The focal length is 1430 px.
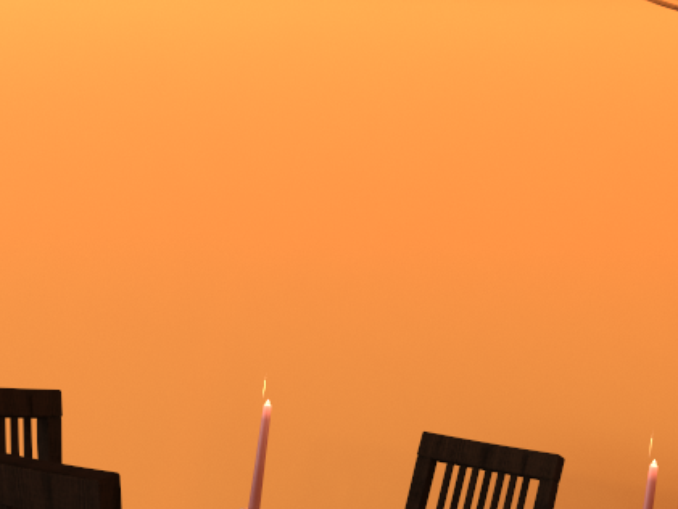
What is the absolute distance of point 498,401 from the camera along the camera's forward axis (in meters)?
3.09

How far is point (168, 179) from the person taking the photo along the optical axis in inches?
143

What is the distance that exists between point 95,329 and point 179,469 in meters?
0.44

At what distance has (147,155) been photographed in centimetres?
368

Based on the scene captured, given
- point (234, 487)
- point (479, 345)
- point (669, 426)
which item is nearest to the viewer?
point (669, 426)

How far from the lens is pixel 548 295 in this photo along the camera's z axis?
10.0ft

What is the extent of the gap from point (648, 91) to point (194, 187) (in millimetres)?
1182

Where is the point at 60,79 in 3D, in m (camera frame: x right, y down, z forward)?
(-0.71, -0.44, 3.85)

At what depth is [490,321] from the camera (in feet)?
10.2

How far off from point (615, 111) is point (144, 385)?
1372mm

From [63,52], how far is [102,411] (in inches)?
36.8

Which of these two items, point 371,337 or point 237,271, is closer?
point 371,337

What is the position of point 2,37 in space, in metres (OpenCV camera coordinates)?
(-0.88, -0.56, 3.97)

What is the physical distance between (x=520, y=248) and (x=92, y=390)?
1.23 meters

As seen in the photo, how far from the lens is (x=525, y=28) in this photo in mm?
3154

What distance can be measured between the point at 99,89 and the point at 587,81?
1.34 metres

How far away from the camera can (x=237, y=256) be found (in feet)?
11.5

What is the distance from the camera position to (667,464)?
2.87 metres

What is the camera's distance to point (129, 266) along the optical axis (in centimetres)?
367

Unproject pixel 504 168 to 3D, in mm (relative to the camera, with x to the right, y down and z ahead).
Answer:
(364, -190, 3143)

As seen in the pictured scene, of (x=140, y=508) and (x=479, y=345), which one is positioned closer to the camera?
(x=479, y=345)

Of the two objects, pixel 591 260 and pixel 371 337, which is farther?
pixel 371 337

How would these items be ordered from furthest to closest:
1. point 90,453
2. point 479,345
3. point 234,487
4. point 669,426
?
1. point 90,453
2. point 234,487
3. point 479,345
4. point 669,426
